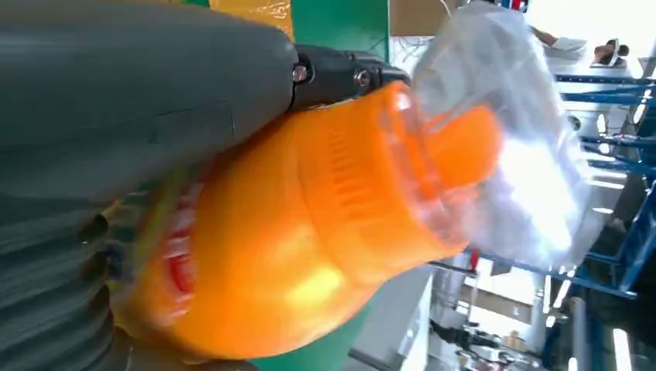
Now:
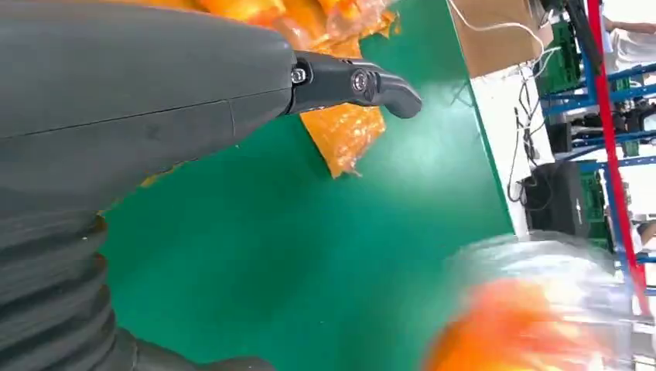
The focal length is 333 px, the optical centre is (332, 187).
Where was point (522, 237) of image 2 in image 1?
hidden
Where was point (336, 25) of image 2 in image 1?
out of view
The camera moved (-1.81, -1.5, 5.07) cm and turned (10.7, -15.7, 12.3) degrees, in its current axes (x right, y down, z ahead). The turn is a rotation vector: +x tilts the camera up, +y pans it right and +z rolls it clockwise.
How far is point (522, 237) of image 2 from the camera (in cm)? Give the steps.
In image 1: hidden, so can't triangulate
Depth ≈ 82.9 cm
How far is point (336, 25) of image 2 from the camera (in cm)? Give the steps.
In image 1: out of view, so can't triangulate
Depth ≈ 34.4 cm
